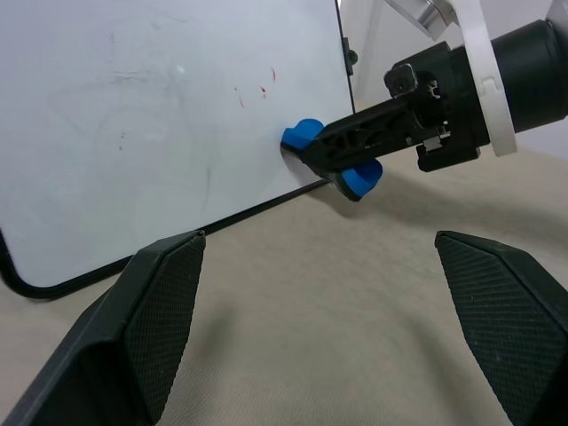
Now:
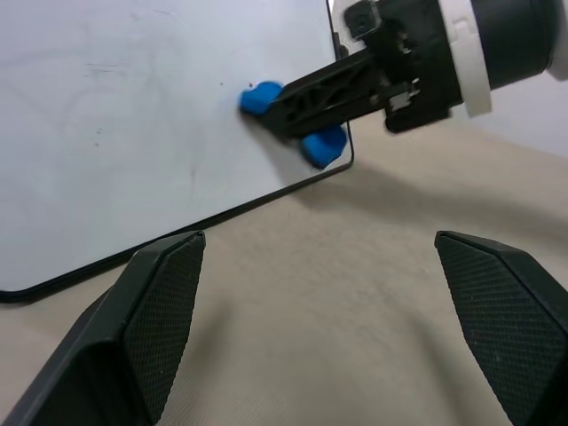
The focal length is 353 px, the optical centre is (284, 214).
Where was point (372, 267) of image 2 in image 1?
[380, 267]
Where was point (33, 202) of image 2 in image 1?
[62, 203]
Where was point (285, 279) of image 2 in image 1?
[296, 277]
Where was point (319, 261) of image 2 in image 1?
[329, 260]
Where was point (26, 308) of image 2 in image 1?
[53, 303]
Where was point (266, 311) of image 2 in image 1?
[279, 307]
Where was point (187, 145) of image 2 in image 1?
[203, 149]
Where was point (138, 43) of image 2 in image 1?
[158, 52]
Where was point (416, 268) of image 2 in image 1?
[423, 268]
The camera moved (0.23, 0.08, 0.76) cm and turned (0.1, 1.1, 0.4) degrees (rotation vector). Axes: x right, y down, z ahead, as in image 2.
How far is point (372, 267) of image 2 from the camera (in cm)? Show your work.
Match in image 1: (380, 267)
Lens distortion: small
With the camera's turn undone = (380, 267) rotated by (-0.1, -1.1, -0.4) degrees = (373, 267)
Parallax in x = 373 - 372 = 1 px, too small to triangulate
Estimated depth ~ 16.8 cm
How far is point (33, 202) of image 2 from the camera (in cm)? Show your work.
Match in image 1: (62, 203)
Lens distortion: small
With the camera's turn undone = (62, 203) rotated by (-0.1, -1.1, -0.4) degrees = (52, 205)
Parallax in x = 52 - 33 = 19 px
Pixels from centre = 52 - 284 = -232 px
Depth = (focal length * move right - pixels from centre * move ahead) / parallax = (353 * 0.23 - (-232) * 0.76) / 19 = (81.19 - (-176.32)) / 19 = 257.51 / 19 = 13.6 cm
